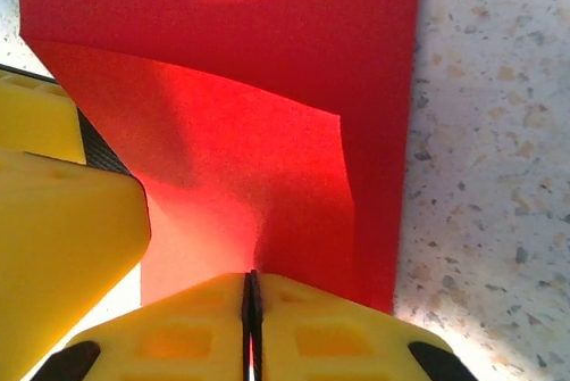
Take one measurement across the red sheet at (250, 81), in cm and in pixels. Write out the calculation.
Physical size ≈ 8.9 cm
Endpoints: (60, 81), (409, 81)
Apparent size = 409 − 60 = 349 px
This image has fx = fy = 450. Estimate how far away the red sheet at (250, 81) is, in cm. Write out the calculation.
Distance = focal length × physical size / apparent size = 450 × 8.9 / 349 = 11.5 cm
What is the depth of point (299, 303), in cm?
7.5
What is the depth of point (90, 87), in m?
0.120
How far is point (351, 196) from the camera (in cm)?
10.4
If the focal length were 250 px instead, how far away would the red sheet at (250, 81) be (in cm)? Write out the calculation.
Distance = focal length × physical size / apparent size = 250 × 8.9 / 349 = 6.4 cm
